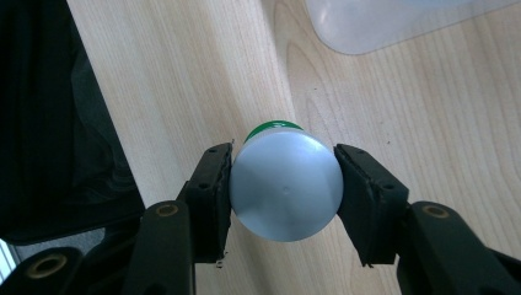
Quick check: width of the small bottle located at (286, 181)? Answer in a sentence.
The width across the small bottle located at (286, 181) works out to 38 millimetres.
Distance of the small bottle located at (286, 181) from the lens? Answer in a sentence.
Seen from the camera, the small bottle located at (286, 181) lies at a depth of 87 millimetres.
